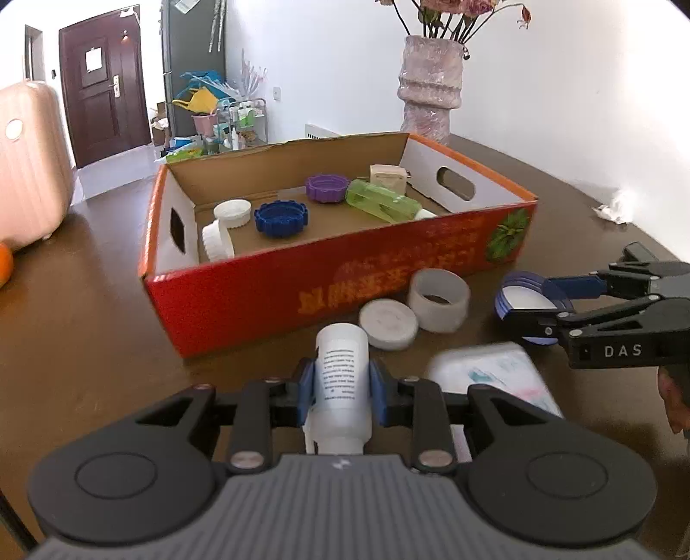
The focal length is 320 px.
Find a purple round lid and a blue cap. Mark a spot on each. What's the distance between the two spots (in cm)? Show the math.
Purple round lid: at (322, 187), depth ≈ 36.9 cm
Blue cap: at (281, 218), depth ≈ 30.2 cm
Gap in the image plane ≈ 6.2 cm
Depth gap = 36.9 − 30.2 = 6.7 cm
Total distance = √(gap in the image plane² + depth gap²) = √(6.2² + 6.7²) = 9.1 cm
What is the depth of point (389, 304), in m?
0.229
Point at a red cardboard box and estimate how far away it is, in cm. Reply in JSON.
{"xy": [348, 259], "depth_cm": 19.8}
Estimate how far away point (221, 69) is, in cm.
224.4
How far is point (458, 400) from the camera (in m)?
0.092
